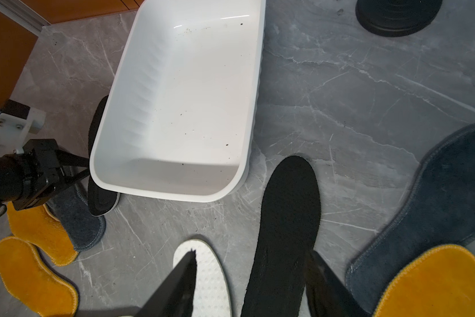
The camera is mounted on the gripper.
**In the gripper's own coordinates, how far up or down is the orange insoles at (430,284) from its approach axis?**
Down: 12.2 centimeters

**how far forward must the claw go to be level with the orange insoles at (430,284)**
About 6.4 centimeters

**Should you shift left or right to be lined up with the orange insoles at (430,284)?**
Right

